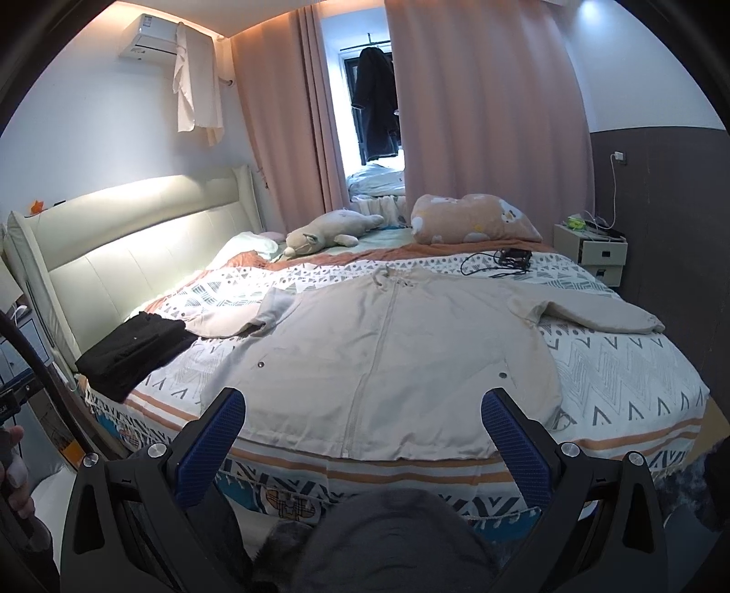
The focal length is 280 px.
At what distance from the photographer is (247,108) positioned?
5.482ft

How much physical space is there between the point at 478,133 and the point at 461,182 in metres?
0.366

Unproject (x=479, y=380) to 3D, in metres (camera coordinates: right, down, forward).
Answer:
(0.184, 0.102, 0.421)

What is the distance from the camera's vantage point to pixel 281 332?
68.2 cm

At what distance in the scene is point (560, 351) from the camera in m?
0.417

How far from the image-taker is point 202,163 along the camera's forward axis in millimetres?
1596

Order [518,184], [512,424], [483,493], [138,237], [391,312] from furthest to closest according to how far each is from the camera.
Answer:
[518,184] → [138,237] → [391,312] → [483,493] → [512,424]

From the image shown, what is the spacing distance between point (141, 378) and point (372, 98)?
2251mm

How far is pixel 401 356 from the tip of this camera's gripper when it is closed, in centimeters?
40.0

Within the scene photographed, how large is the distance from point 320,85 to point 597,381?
83.23 inches

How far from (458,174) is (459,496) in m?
1.811

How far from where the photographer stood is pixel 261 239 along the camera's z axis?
1713 mm

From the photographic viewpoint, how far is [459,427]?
1.089 feet

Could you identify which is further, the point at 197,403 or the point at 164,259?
the point at 164,259

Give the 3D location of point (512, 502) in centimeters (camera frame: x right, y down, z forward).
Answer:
(18.5, 23.0, 26.5)

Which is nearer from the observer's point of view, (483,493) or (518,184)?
(483,493)

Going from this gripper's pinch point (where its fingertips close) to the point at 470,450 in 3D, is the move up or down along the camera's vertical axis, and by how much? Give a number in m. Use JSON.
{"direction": "down", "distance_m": 0.122}

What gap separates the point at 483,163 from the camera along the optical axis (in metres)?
1.552

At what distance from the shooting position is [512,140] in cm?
143.0

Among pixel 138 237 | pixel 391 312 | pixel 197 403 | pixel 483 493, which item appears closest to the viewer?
pixel 483 493

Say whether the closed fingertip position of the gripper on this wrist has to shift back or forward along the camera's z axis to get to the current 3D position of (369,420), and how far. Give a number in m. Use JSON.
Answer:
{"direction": "forward", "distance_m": 0.238}

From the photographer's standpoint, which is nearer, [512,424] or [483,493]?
[512,424]

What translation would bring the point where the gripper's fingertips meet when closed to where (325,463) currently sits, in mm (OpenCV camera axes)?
(-48, 151, 202)

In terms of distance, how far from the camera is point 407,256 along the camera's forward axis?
1.168 meters

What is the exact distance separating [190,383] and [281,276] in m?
0.717

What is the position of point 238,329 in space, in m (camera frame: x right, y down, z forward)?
(-0.356, 0.039, 0.780)

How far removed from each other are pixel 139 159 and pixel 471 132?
6.582 ft
